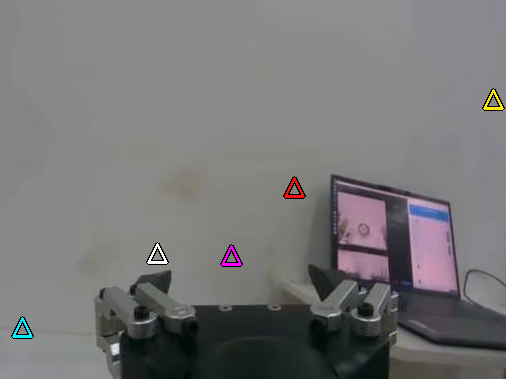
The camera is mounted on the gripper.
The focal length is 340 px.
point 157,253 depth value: 68.0 centimetres
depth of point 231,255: 73.5 centimetres
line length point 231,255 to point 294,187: 21.2 centimetres
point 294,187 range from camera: 78.8 centimetres
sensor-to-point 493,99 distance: 100.4 centimetres
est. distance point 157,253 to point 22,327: 27.7 centimetres
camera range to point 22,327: 58.6 centimetres
